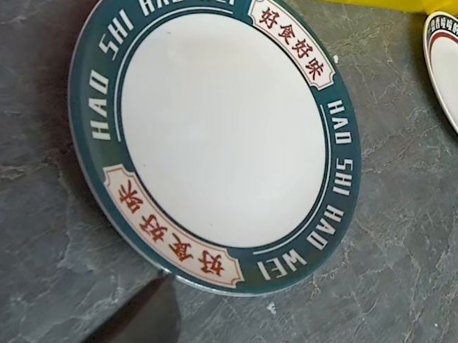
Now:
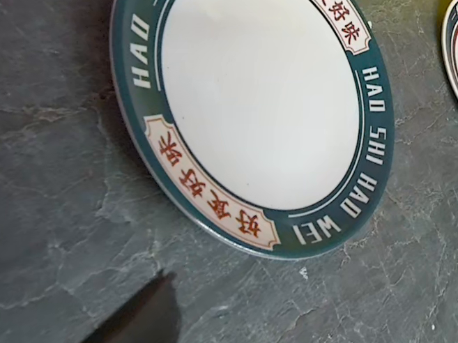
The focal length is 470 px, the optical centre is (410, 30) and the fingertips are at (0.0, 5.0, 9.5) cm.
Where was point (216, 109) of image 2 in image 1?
[177, 154]
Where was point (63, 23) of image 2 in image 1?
[24, 84]
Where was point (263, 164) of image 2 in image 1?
[226, 204]
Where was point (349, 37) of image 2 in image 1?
[313, 73]
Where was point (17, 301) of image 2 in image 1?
out of view
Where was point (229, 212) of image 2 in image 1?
[192, 254]
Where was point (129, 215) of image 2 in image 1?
[91, 264]
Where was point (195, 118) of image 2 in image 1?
[156, 165]
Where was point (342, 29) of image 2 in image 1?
[306, 66]
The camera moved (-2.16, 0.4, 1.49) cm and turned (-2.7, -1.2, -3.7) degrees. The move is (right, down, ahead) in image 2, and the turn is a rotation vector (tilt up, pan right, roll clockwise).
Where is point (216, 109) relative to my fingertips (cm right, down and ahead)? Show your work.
Match in image 1: (177, 154)
Lens distortion: small
Corrected for the turn = (177, 154) rotated by (2.7, 1.2, 3.7) degrees = (185, 115)
Parallax in x = 185 − 216 = -31 px
Pixels from centre = 185 − 410 = -225 px
Depth = (focal length × move right − pixels from centre × move ahead) / parallax = (470 × (-2.16) − (-225) × 1.49) / (-31) = (-1015.2 − (-335.25)) / (-31) = -679.95 / (-31) = 21.9 cm
Right of the camera ≈ -9.0 cm
Down from the camera ≈ 3.5 cm
Offset = (right, down, depth) − fingertips = (-9.0, 3.5, 21.9) − (0.0, 5.0, 9.5) = (-9.0, -1.5, 12.4) cm
Is that point where the fingertips would close? no
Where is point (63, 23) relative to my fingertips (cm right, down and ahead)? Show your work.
Match in image 1: (24, 84)
Lens distortion: small
Corrected for the turn = (24, 84) rotated by (2.7, 1.2, 3.7) degrees = (39, 37)
Parallax in x = 39 − 63 = -24 px
Pixels from centre = 39 − 410 = -371 px
Depth = (focal length × move right − pixels from centre × move ahead) / parallax = (470 × (-2.16) − (-371) × 1.49) / (-24) = (-1015.2 − (-552.79)) / (-24) = -462.41 / (-24) = 19.3 cm
Right of the camera = (x − centre x) × depth / focal length = (63 − 410) × 19.3 / 470 = -14.2 cm
Down from the camera = (y − centre y) × depth / focal length = (23 − 30) × 19.3 / 470 = -0.3 cm
Offset = (right, down, depth) − fingertips = (-14.2, -0.3, 19.3) − (0.0, 5.0, 9.5) = (-14.2, -5.3, 9.8) cm
Is that point where the fingertips would close? no
